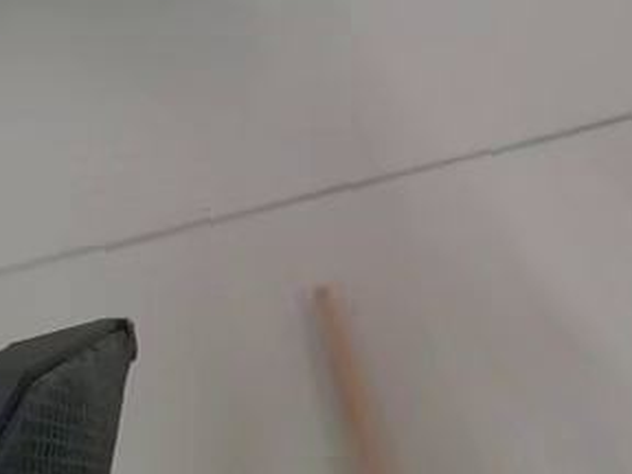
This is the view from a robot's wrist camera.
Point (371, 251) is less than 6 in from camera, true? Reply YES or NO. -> NO
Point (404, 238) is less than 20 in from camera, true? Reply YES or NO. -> YES
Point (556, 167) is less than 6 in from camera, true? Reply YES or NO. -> NO
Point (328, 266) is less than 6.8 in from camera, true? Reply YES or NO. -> NO
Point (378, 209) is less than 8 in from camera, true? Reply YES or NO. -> NO
